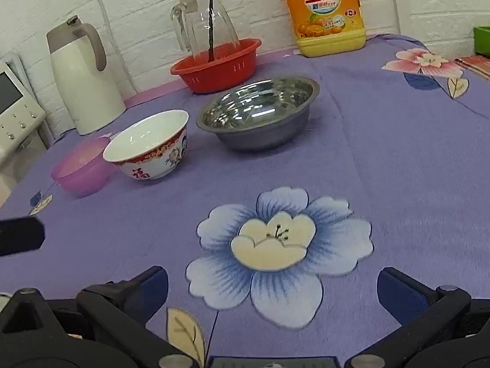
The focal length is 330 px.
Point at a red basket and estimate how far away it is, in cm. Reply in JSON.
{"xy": [231, 67], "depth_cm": 54.4}
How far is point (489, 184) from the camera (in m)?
0.22
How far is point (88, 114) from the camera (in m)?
0.61
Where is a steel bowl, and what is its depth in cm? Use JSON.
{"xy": [238, 116], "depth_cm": 39.4}
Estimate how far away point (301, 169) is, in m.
0.30
